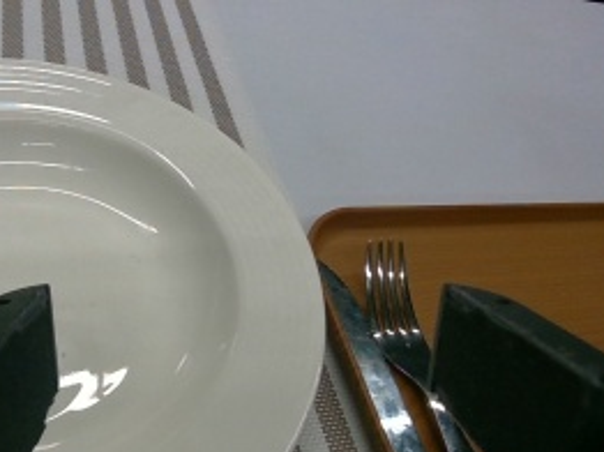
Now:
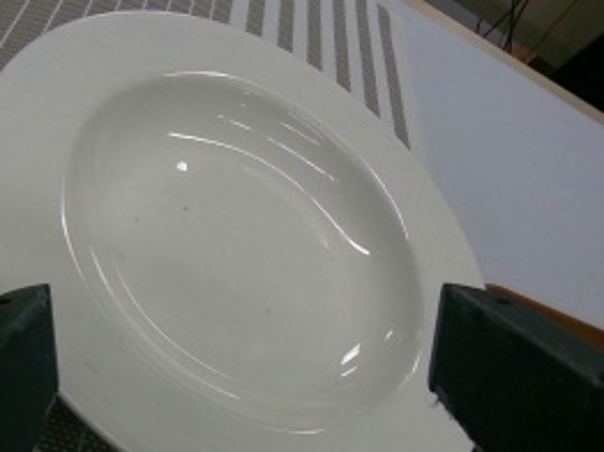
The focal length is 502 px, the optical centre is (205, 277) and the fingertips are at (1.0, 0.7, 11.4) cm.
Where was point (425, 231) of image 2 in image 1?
[225, 191]
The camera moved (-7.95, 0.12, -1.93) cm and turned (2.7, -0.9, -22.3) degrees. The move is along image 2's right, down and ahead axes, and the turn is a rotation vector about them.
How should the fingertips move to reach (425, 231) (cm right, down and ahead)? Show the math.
Same point in image 1: (225, 191)
Lens distortion: small
Corrected for the turn = (225, 191) rotated by (-2.7, 0.9, 22.3) degrees = (259, 230)
Shift in x = 259 - 425 = -166 px
Pixels from centre = 259 - 205 = 54 px
Depth = (focal length × move right - pixels from centre × move ahead) / shift = (502 × (-7.95) - 54 × (-1.93)) / (-166) = (-3990.9 - (-104.22)) / (-166) = -3886.68 / (-166) = 23.4 cm
Right of the camera = (x - centre x) × depth / focal length = (425 - 205) × 23.4 / 502 = 10.3 cm
Down from the camera = (y - centre y) × depth / focal length = (231 - 277) × 23.4 / 502 = -2.1 cm
Offset = (right, down, depth) - fingertips = (10.3, -2.1, 23.4) - (1.0, 0.7, 11.4) = (9.3, -2.8, 12.0) cm
Between the fingers? no
